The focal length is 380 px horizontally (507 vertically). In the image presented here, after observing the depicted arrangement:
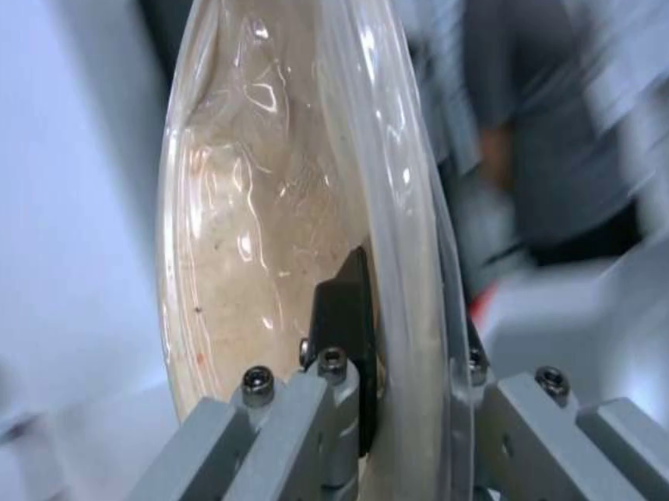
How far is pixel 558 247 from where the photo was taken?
1.024 meters

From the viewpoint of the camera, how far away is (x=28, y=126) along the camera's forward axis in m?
0.735

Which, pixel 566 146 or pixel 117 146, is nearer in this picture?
pixel 117 146

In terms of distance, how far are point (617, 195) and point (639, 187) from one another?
0.059 m

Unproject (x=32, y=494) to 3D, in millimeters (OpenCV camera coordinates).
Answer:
(-745, 453, 945)

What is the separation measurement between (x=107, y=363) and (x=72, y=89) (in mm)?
422

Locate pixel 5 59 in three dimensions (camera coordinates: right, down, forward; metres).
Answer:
(-0.596, -0.260, 0.711)

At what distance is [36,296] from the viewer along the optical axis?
0.820 m

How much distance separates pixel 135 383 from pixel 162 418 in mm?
80

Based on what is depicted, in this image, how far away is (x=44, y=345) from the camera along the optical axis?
33.30 inches

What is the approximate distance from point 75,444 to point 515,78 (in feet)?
4.100

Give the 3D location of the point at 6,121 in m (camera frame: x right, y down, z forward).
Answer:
(-0.620, -0.183, 0.739)

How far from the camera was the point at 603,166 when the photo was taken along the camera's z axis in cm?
95.0

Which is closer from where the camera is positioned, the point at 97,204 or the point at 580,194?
the point at 97,204

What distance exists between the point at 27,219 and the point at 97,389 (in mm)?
301

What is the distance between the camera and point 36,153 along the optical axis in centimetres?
74.5

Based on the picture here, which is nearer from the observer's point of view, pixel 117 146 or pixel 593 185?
pixel 117 146

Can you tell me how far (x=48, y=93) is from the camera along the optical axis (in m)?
0.713

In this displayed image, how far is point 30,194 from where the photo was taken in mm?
768

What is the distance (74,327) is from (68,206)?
0.200m

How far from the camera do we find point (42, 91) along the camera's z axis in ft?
2.339
